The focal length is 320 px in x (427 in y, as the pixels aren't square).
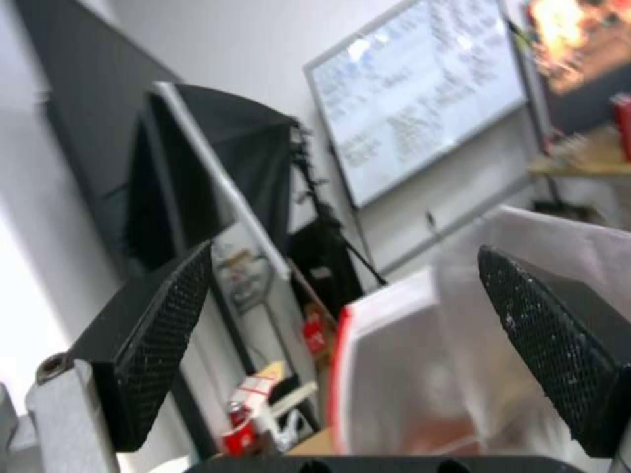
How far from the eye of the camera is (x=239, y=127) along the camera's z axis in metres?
1.18

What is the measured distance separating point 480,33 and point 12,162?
260.1 cm

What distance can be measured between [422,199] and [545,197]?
991 mm

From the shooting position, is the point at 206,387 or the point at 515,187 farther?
the point at 515,187

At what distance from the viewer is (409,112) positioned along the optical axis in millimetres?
2308

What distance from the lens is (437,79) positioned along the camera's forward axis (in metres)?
2.28

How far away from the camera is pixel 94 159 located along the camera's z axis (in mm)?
699

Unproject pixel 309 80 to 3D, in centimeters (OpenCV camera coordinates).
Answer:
(-5.1, -85.0, 226.3)

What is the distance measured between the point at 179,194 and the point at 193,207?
8.0 centimetres

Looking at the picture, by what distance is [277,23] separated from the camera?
93.67 inches

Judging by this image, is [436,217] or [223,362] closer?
[223,362]

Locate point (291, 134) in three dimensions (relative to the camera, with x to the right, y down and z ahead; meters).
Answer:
(-0.104, -0.321, 1.298)

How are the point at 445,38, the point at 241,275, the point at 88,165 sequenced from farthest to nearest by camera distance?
the point at 445,38
the point at 241,275
the point at 88,165

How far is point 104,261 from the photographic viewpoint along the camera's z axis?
843 millimetres

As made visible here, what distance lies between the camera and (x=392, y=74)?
7.438 ft

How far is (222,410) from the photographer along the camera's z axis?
1142 millimetres

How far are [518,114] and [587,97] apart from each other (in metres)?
1.77

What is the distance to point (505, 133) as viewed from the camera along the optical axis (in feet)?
8.33

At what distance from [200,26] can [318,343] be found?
206.0cm

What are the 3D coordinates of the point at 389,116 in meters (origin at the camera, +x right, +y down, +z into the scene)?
(0.525, -0.668, 2.305)

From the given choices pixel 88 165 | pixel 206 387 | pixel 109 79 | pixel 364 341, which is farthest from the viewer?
pixel 206 387

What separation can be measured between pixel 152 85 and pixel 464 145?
227.2 centimetres

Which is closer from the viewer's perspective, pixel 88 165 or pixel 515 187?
pixel 88 165
